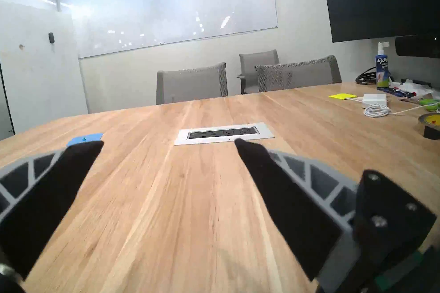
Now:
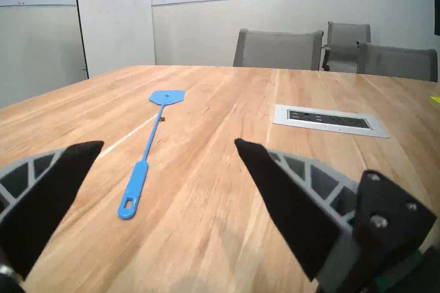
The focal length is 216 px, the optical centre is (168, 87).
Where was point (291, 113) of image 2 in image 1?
[191, 134]
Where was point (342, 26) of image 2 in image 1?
[252, 56]
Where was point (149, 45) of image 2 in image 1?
[80, 97]
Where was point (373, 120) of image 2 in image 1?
[263, 126]
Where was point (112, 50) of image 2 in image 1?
[41, 107]
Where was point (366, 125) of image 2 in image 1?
[255, 131]
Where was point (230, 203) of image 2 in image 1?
[121, 214]
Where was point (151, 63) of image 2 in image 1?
[84, 115]
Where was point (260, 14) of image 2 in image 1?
[181, 56]
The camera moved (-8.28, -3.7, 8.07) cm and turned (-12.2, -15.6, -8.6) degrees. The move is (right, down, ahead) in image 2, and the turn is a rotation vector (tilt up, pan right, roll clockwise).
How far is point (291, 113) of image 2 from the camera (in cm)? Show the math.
In image 1: (191, 134)
Lens distortion: too large to triangulate
Estimated depth ≈ 51.0 cm
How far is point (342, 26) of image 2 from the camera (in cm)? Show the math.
In image 1: (252, 56)
Lens distortion: too large to triangulate
Estimated depth ≈ 206.0 cm
